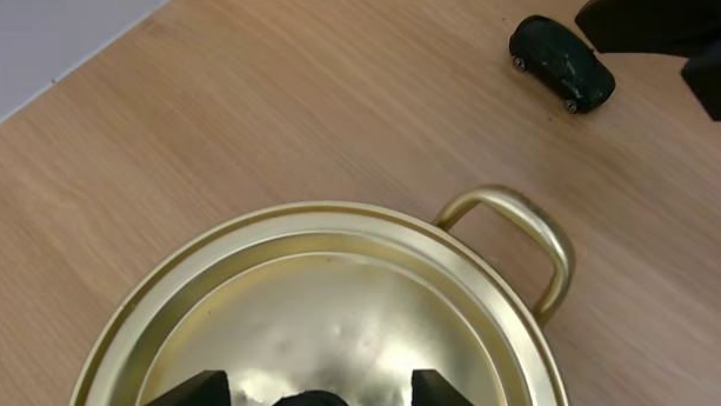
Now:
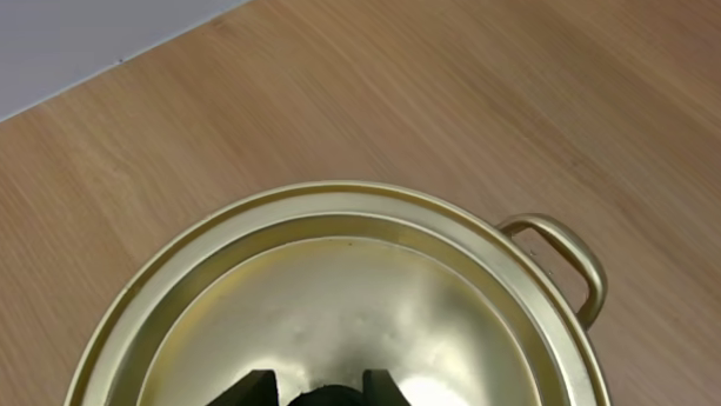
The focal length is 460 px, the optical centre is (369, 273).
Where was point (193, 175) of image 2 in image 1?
[143, 194]
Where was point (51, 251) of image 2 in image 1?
[8, 296]
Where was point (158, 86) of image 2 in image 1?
[95, 103]
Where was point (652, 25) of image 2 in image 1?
out of view
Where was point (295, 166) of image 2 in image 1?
[248, 168]
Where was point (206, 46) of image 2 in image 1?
[140, 51]
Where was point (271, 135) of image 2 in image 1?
[219, 138]
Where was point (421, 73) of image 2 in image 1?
[372, 44]
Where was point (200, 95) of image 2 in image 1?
[140, 106]
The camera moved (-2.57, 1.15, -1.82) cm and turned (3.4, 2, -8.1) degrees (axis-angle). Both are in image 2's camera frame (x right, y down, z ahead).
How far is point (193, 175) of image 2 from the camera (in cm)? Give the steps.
Match in image 1: (143, 194)
Lens distortion: small
With the camera's turn undone = (143, 194) rotated by (-3.4, -2, 8.1) degrees = (137, 188)
Shift in x = 137 - 193 = -56 px
Pixels from centre = 137 - 369 = -232 px
Depth = (focal length · move right - pixels from centre · move ahead) / shift = (460 · (-2.57) - (-232) · (-1.82)) / (-56) = (-1182.2 - 422.24) / (-56) = -1604.44 / (-56) = 28.7 cm
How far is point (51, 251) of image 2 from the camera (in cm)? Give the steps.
Match in image 1: (8, 296)
Lens distortion: small
With the camera's turn undone = (8, 296) rotated by (-3.4, -2, 8.1) degrees = (-21, 271)
Shift in x = -21 - 51 = -72 px
Pixels from centre = -21 - 369 = -390 px
Depth = (focal length · move right - pixels from centre · move ahead) / shift = (460 · (-2.57) - (-390) · (-1.82)) / (-72) = (-1182.2 - 709.8) / (-72) = -1892 / (-72) = 26.3 cm
